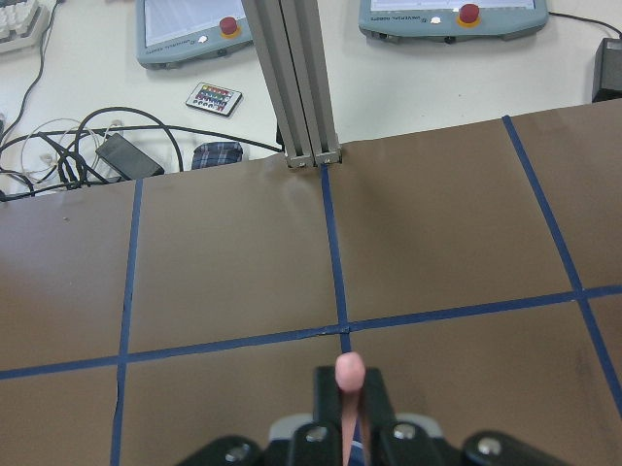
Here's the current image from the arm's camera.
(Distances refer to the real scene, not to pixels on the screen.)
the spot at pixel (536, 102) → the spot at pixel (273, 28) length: 45.6 cm
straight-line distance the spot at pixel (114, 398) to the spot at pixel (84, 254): 18.7 cm
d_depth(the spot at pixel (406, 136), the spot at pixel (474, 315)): 11.2 cm
